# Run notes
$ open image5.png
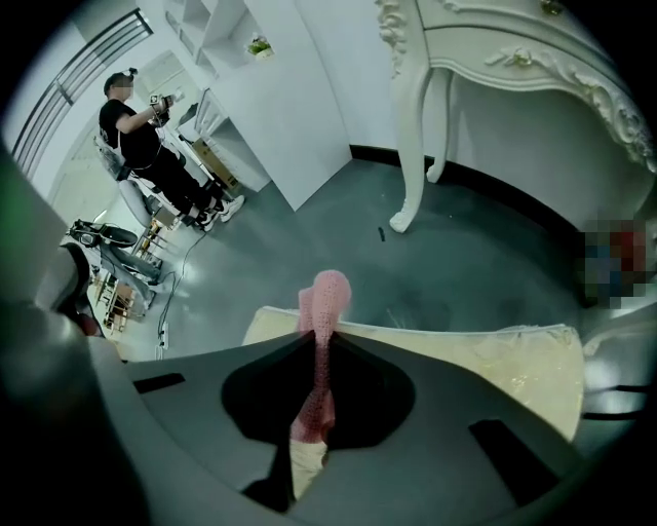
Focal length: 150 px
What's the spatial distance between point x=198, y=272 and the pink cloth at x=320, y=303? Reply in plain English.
139.4 cm

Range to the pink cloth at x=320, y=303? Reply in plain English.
10.6 cm, roughly.

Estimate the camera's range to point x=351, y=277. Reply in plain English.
Around 59.7 cm.

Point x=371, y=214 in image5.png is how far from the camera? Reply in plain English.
I'd say 70.5 cm.

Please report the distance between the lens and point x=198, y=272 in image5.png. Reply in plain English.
Maybe 104.8 cm.

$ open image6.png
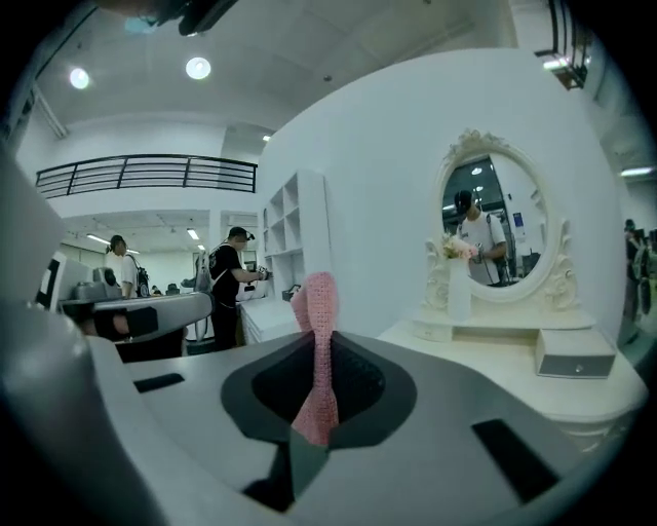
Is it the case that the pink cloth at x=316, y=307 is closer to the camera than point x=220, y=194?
yes

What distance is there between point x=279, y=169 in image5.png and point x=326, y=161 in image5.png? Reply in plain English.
They're about 31.8 cm apart.

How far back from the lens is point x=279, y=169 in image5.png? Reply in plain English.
Around 71.8 cm.

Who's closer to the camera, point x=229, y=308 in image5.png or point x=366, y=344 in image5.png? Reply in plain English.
That's point x=366, y=344 in image5.png.

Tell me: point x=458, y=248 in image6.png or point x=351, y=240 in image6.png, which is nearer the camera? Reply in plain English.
Closer: point x=458, y=248 in image6.png

